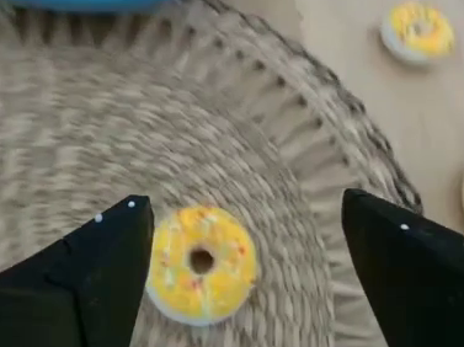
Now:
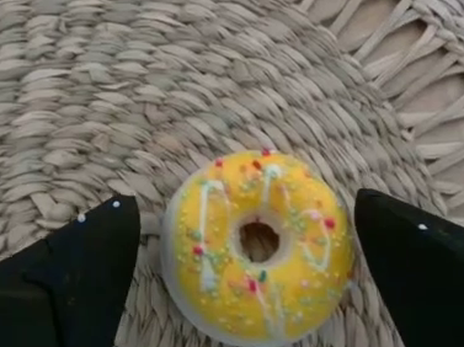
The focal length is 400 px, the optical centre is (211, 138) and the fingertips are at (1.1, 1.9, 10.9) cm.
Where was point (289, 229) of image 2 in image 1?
[218, 253]
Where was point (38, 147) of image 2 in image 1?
[65, 197]
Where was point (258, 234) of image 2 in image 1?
[200, 258]
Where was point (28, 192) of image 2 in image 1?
[58, 227]
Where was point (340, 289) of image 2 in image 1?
[247, 290]
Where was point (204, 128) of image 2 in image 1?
[172, 189]
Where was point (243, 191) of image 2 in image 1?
[192, 230]
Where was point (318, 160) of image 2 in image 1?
[244, 212]
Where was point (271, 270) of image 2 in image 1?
[206, 276]
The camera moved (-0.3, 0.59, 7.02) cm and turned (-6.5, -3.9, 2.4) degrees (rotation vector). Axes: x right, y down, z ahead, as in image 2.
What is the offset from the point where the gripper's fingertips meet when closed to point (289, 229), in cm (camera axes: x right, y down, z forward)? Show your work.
In image 1: (218, 253)
Lens distortion: small
Without the rotation = (218, 253) rotated by (6.5, 3.9, -2.4) degrees = (249, 205)
Parallax in x = 249 - 289 = -40 px
Pixels from centre = 249 - 211 = 38 px
Depth = (focal length × move right - pixels from centre × move ahead) / parallax = (400 × (-0.3) - 38 × 7.02) / (-40) = (-120 - 266.76) / (-40) = -386.76 / (-40) = 9.7 cm
Right of the camera = (x - centre x) × depth / focal length = (289 - 211) × 9.7 / 400 = 1.9 cm
Down from the camera = (y - centre y) × depth / focal length = (229 - 138) × 9.7 / 400 = 2.2 cm
Offset = (right, down, depth) - fingertips = (1.9, 2.2, 9.7) - (1.1, 1.9, 10.9) = (0.8, 0.3, -1.2) cm
If I closed now, would that point be between the fingertips? yes
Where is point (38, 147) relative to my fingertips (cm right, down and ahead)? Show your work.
In image 1: (65, 197)
Lens distortion: small
Without the rotation = (65, 197) rotated by (6.5, 3.9, -2.4) degrees = (98, 156)
Parallax in x = 98 - 38 = 60 px
Pixels from centre = 98 - 211 = -113 px
Depth = (focal length × move right - pixels from centre × move ahead) / parallax = (400 × (-0.3) - (-113) × 7.02) / 60 = (-120 - (-793.26)) / 60 = 673.26 / 60 = 11.2 cm
Right of the camera = (x - centre x) × depth / focal length = (38 - 211) × 11.2 / 400 = -4.8 cm
Down from the camera = (y - centre y) × depth / focal length = (147 - 138) × 11.2 / 400 = 0.3 cm
Offset = (right, down, depth) - fingertips = (-4.8, 0.3, 11.2) - (1.1, 1.9, 10.9) = (-5.9, -1.6, 0.3) cm
If I closed now, would that point be between the fingertips? no
